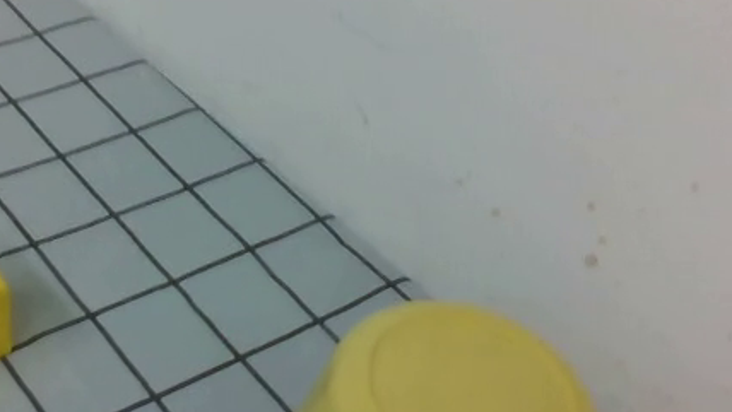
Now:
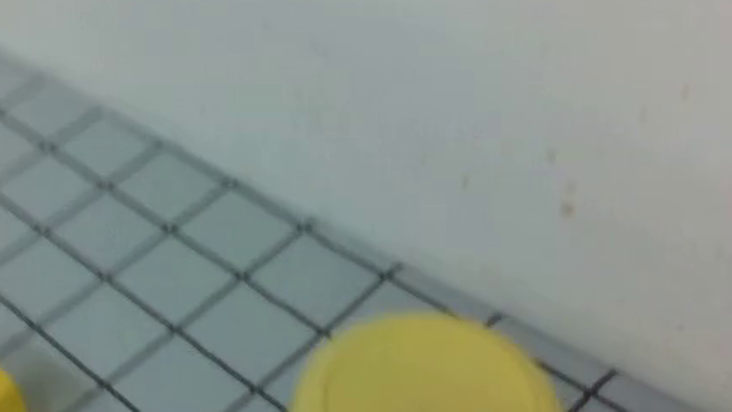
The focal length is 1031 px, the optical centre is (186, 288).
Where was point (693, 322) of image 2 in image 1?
[691, 391]
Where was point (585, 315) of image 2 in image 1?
[582, 364]
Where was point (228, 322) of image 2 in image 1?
[225, 287]
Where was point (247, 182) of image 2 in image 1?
[273, 162]
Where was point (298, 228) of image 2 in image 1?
[315, 217]
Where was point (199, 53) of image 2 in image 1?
[264, 19]
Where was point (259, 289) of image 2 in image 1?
[264, 265]
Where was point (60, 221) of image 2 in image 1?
[79, 149]
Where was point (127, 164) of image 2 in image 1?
[158, 115]
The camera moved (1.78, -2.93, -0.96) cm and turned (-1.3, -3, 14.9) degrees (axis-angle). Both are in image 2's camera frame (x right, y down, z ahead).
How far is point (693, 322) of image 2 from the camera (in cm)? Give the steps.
Match in image 1: (691, 391)
Lens distortion: small
With the camera's turn undone = (691, 391) rotated by (1.3, 3, -14.9) degrees = (766, 226)
Shift in y = 226 - 322 = -96 px
Pixels from centre = 226 - 288 = -62 px
Depth = (focal length * move down - pixels from centre * move ahead) / shift = (1031 * (-2.93) - (-62) * (-0.96)) / (-96) = (-3020.83 - 59.52) / (-96) = -3080.35 / (-96) = 32.1 cm
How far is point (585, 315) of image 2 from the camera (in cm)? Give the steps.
Match in image 1: (582, 364)
Lens distortion: small
With the camera's turn undone = (582, 364) rotated by (1.3, 3, -14.9) degrees = (648, 229)
Shift in y = 229 - 315 = -86 px
Pixels from centre = 229 - 288 = -59 px
Depth = (focal length * move down - pixels from centre * move ahead) / shift = (1031 * (-2.93) - (-59) * (-0.96)) / (-86) = (-3020.83 - 56.64) / (-86) = -3077.47 / (-86) = 35.8 cm
